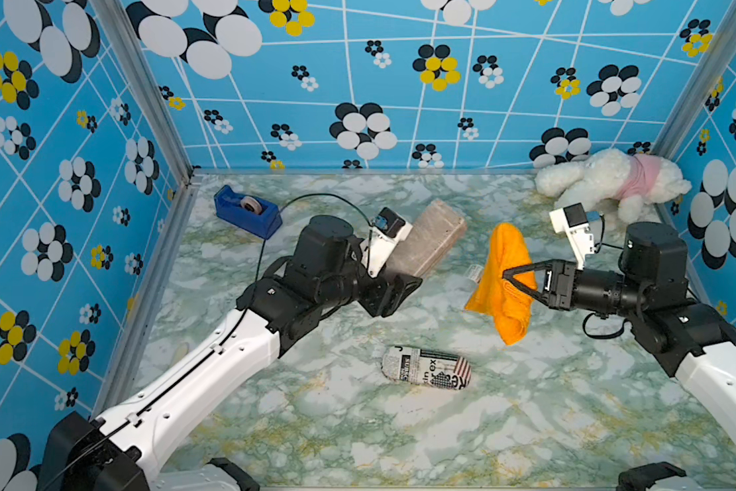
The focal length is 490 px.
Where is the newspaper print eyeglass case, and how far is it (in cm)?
(436, 368), 87.1 cm
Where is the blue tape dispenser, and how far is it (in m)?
(252, 215), 1.072 m
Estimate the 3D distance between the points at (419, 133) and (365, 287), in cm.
60.9
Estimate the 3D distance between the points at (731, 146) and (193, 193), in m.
1.21
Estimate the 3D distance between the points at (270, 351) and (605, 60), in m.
0.91
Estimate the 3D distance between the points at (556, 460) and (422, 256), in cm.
41.7
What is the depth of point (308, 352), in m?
0.94
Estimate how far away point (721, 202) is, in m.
1.01
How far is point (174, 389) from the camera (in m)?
0.46
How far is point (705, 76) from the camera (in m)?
1.01
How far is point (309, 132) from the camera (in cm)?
118.8
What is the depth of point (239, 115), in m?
1.14
